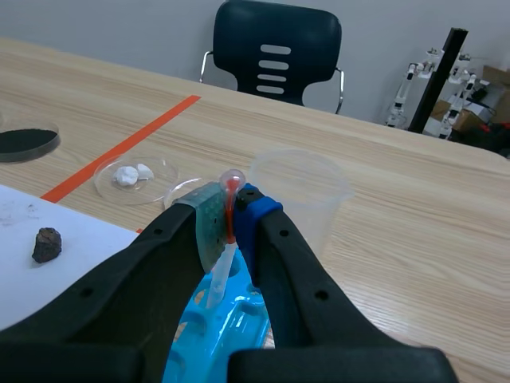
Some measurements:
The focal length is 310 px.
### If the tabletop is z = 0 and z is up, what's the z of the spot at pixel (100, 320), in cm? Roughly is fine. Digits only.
17

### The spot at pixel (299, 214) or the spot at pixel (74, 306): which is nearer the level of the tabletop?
spot at pixel (299, 214)

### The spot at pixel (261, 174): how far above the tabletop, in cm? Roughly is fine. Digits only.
8

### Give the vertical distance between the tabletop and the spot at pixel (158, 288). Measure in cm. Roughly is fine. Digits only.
16

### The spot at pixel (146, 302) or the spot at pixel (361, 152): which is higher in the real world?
spot at pixel (146, 302)

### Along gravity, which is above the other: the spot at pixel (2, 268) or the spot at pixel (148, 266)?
spot at pixel (148, 266)

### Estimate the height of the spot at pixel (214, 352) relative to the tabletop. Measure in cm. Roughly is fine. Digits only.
8

